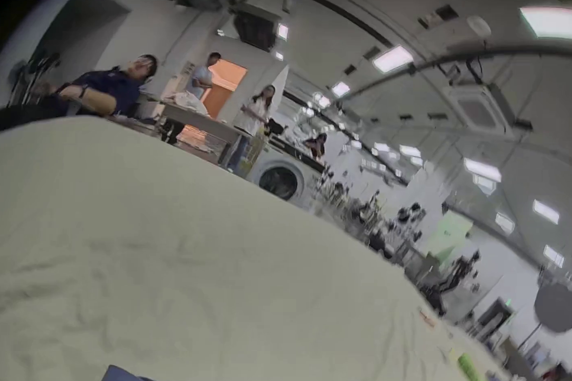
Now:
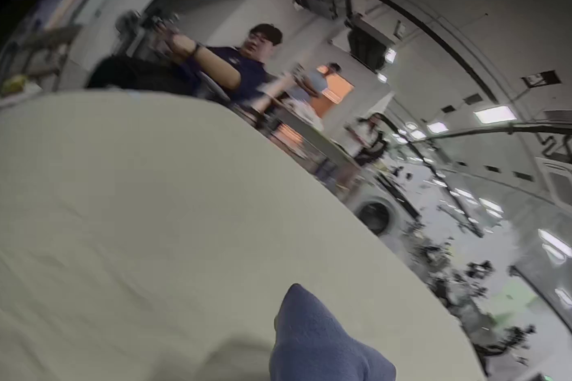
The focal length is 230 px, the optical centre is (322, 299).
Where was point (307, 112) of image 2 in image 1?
[189, 101]
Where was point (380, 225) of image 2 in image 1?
[290, 190]
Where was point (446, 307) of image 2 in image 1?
[387, 258]
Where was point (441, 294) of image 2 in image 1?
[378, 247]
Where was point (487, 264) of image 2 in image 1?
[416, 206]
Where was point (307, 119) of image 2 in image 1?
[191, 107]
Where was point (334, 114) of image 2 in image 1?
[233, 101]
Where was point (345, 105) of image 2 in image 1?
[242, 89]
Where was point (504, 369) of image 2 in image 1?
[459, 301]
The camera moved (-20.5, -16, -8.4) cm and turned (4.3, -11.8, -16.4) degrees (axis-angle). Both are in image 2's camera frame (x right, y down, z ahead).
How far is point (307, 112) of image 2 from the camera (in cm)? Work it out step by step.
Same point in image 1: (189, 101)
Lens distortion: too large to triangulate
Estimated depth ≈ 159.4 cm
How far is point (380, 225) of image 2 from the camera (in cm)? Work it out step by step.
Same point in image 1: (290, 190)
Lens distortion: too large to triangulate
Estimated depth ≈ 216.6 cm
